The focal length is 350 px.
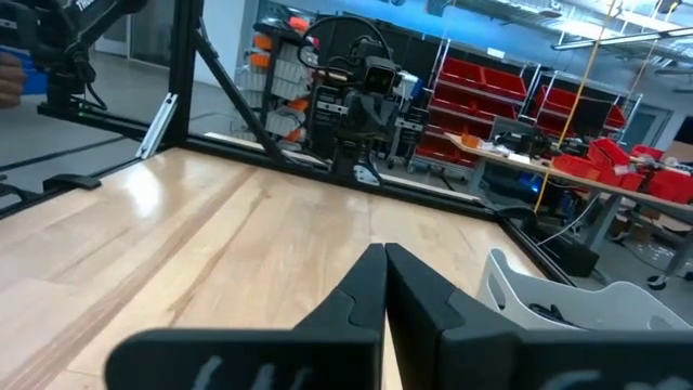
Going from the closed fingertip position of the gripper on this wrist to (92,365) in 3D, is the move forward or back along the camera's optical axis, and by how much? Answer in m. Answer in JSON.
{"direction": "forward", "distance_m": 0.134}

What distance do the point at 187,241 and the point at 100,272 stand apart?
98 mm

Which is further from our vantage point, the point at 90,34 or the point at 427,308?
the point at 90,34

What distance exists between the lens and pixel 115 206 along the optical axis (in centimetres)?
44.5

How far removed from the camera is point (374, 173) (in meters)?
0.777

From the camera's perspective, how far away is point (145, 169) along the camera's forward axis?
1.883 ft

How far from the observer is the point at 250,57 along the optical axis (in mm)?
2485

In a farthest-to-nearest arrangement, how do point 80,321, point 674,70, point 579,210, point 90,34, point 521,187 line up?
1. point 674,70
2. point 579,210
3. point 521,187
4. point 90,34
5. point 80,321

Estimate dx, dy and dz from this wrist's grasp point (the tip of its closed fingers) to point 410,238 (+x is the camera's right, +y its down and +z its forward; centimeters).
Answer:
(9.3, 5.1, 46.6)

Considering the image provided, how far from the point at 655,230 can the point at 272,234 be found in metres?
4.122

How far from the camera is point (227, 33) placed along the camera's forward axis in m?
4.474

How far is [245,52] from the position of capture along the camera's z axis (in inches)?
102.94

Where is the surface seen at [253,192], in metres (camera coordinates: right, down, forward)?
(-0.162, -0.007, 0.599)

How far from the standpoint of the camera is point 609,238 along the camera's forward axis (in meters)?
3.581

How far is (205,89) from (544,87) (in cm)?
410.7

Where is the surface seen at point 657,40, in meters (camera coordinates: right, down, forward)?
(3.842, -1.932, 4.282)

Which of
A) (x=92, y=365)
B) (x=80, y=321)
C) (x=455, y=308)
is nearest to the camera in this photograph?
(x=455, y=308)

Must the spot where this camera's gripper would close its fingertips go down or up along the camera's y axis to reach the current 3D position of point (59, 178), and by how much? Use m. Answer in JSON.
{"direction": "up", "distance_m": 0.043}

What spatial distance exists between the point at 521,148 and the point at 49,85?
8.875 feet

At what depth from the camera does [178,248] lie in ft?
1.298

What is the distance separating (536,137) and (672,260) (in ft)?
5.171

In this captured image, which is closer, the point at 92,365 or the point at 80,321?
the point at 92,365

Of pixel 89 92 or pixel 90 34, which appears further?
pixel 89 92

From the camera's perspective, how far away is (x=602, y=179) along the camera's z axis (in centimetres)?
240.9

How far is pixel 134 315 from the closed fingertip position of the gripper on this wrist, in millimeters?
277

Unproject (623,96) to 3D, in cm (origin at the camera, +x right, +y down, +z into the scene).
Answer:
(330.7, -119.6, 414.2)

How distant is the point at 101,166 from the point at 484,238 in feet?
2.248
